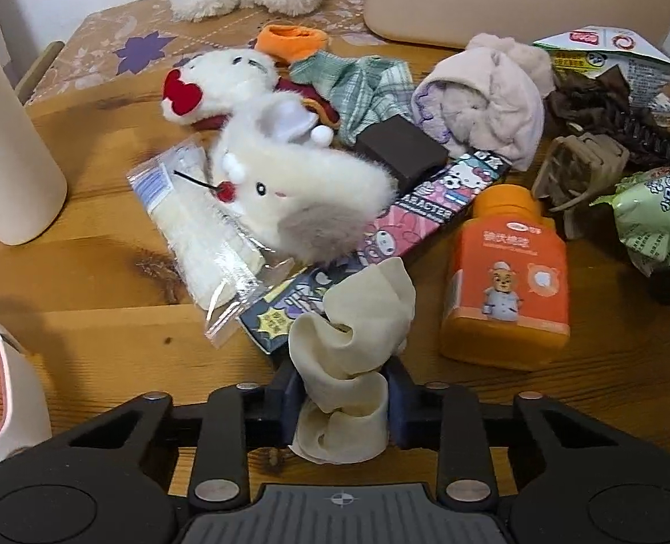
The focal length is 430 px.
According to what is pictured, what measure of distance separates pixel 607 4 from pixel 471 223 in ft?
0.768

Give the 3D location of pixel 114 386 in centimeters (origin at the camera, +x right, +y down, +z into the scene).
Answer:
(-10.8, 5.6, 18.5)

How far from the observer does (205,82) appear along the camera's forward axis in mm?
231

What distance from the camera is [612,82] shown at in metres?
0.197

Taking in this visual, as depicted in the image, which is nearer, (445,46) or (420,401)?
(420,401)

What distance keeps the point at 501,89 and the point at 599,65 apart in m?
0.094

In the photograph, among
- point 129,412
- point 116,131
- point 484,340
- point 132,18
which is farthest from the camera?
point 132,18

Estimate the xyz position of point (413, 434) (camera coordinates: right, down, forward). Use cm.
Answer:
(1.9, 4.0, 10.0)

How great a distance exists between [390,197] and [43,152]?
0.732 ft

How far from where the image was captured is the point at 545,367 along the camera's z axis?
0.185m

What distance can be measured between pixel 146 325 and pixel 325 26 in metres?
0.304

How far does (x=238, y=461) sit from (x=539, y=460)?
57 mm

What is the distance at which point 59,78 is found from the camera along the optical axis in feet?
1.101

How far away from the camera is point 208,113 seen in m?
0.238

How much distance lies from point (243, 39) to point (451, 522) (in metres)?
0.395

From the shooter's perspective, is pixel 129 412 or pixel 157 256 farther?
pixel 157 256

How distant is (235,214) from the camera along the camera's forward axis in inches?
7.75

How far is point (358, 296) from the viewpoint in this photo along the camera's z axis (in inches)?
5.07

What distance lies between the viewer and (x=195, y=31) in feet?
1.173

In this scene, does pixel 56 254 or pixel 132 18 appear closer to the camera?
pixel 56 254

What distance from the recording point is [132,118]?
28.9 centimetres

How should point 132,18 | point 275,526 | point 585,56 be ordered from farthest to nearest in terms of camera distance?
point 132,18 > point 585,56 > point 275,526

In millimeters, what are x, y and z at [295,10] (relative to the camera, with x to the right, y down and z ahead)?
(-37, -244, 345)
